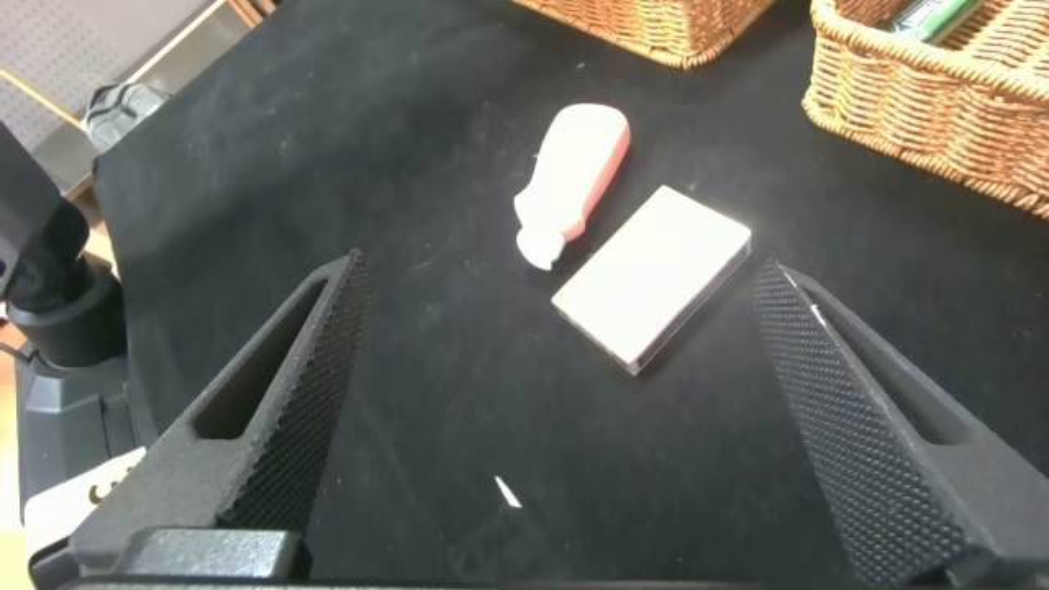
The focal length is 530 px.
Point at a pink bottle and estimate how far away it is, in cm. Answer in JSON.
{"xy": [571, 179], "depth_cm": 32.8}
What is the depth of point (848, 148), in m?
0.29
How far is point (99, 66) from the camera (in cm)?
214.8
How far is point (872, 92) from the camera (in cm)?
26.9
